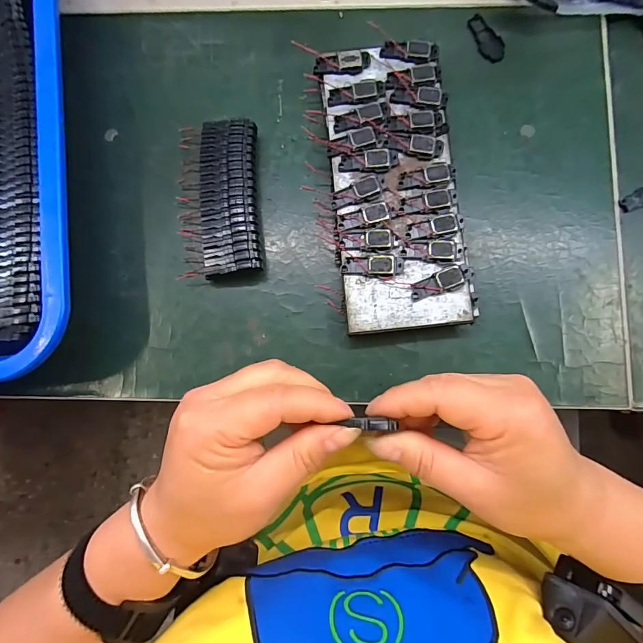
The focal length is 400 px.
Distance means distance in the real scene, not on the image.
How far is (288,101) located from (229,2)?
9.6 centimetres

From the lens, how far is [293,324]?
273 mm

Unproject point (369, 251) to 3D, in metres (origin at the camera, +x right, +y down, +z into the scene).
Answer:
(0.031, -0.046, 0.258)

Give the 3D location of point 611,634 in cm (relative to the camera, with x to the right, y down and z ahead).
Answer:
(15.6, 16.8, 20.2)

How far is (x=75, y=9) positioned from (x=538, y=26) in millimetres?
353

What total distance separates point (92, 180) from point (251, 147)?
121mm

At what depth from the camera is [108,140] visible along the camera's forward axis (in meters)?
0.303

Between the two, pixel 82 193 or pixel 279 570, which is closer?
pixel 279 570

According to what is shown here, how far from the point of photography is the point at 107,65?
31.4 cm

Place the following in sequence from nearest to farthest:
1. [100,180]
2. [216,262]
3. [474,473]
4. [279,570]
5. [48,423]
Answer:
[474,473], [279,570], [216,262], [100,180], [48,423]

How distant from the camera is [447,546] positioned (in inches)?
9.26

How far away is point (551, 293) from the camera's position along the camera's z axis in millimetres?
263

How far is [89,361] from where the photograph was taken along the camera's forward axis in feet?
0.901

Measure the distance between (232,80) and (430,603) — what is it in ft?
1.203

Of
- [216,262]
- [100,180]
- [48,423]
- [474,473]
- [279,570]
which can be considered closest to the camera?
[474,473]

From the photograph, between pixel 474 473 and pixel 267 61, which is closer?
pixel 474 473

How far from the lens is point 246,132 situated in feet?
0.918

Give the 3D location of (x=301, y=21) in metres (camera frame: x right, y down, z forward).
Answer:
(-0.015, -0.228, 0.311)

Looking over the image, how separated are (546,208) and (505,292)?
68 millimetres

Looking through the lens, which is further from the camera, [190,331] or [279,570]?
[190,331]

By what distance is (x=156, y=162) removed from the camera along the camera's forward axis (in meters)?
0.297

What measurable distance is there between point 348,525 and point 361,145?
264 millimetres

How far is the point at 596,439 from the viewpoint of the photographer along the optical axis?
3.171 ft
